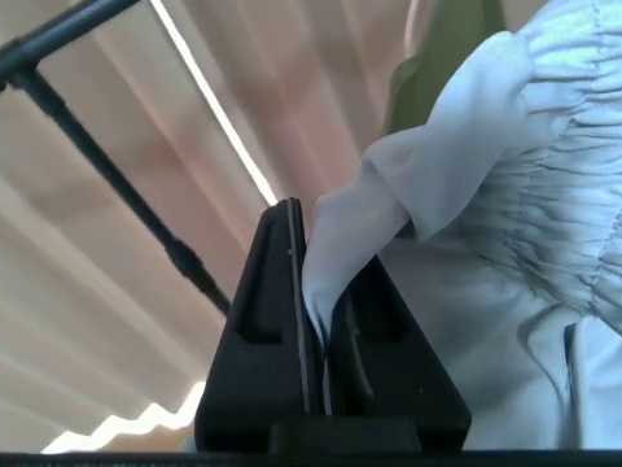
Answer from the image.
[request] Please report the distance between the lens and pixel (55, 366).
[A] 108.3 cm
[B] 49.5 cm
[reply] [A]
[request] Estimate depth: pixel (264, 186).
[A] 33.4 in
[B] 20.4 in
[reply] [A]
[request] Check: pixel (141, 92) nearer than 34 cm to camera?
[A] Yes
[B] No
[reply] [B]
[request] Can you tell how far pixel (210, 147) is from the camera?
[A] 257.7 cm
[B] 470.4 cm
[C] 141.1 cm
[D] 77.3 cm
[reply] [D]
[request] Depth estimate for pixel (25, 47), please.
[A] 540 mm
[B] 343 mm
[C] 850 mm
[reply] [B]
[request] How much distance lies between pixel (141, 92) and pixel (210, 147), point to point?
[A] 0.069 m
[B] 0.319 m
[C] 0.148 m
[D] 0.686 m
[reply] [C]
